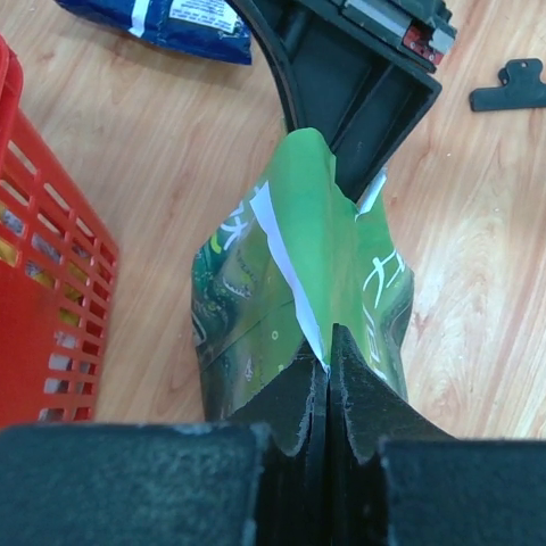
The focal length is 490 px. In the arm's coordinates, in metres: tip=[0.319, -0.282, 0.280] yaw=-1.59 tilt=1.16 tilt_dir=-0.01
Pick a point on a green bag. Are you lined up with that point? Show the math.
Green bag: pixel (302, 272)
Where the gripper would land if lowered vertically: (328, 335)
Offset right in the picture: about -0.006 m
Offset up in the picture: about 0.012 m
Picture right, in the arm's axes = (cos(yaw), sin(yaw)) = (cos(-1.59), sin(-1.59)) = (-0.019, -1.000)
Picture up, in the arm's axes = (-sin(yaw), cos(yaw)) = (1.000, -0.019)
Move = offset right * picture right + offset up * picture up = -0.006 * (-0.019, -1.000) + 0.012 * (1.000, -0.019) = (0.012, 0.006) m
New position = tip + move = (0.319, -0.282) + (0.012, 0.006) = (0.331, -0.276) m
Distance to move = sqrt(0.012^2 + 0.006^2) = 0.013 m
Lined up (within 0.02 m)? 0.013 < 0.02, so yes
